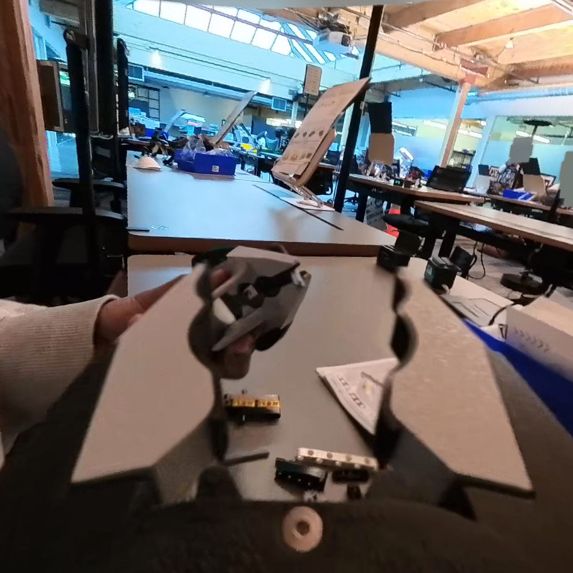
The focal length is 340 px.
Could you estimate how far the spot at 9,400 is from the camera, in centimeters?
25.0 cm
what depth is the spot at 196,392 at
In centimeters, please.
7.7 cm
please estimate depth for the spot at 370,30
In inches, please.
58.8 in
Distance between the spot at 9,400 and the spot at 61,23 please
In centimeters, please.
668.9 cm
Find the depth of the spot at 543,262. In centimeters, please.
166.3 cm
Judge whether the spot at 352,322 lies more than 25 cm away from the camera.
Yes
